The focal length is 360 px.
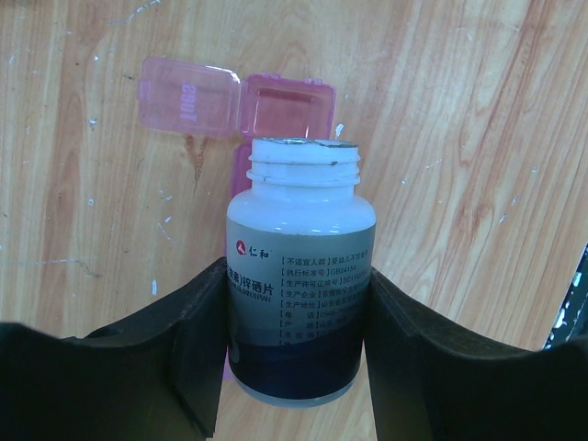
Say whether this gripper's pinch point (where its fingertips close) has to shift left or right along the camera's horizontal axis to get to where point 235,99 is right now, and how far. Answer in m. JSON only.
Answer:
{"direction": "left", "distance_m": 0.026}

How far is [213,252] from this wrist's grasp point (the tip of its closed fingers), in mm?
57

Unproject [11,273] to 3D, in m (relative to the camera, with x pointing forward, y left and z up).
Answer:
(0.190, 0.154, -0.026)

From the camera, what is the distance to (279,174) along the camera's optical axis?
104 millimetres

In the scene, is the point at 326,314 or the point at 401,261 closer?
the point at 326,314

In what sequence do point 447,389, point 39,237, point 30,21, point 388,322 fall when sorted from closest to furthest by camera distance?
point 447,389 < point 388,322 < point 30,21 < point 39,237

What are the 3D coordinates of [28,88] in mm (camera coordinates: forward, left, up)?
(171, 131, 65)

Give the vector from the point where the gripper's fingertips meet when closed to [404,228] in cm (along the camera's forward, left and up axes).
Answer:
(3.1, -5.4, 1.6)

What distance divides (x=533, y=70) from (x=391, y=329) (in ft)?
0.487

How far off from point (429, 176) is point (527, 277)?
0.247 feet

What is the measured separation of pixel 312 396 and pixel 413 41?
15.5 centimetres

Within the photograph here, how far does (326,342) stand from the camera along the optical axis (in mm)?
110

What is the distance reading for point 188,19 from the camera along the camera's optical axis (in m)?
0.164

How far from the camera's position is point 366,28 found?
16.3cm

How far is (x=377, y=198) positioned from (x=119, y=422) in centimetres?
14.4

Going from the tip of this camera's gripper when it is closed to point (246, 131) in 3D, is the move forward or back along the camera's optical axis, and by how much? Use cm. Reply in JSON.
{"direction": "forward", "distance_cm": 2.1}

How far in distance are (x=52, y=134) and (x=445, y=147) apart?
0.631ft

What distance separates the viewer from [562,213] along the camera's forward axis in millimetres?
178

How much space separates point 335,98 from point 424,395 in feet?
0.445

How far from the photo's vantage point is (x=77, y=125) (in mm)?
174

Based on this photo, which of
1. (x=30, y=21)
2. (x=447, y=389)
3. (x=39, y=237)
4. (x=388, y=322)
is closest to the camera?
(x=447, y=389)

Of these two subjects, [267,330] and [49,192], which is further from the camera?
[49,192]

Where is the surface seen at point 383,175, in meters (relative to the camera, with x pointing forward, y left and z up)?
(0.176, -0.041, 0.023)

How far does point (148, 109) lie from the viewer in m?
0.147

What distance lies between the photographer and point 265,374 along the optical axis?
0.371 ft

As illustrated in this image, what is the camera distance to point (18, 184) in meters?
0.180

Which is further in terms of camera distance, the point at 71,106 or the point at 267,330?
the point at 71,106
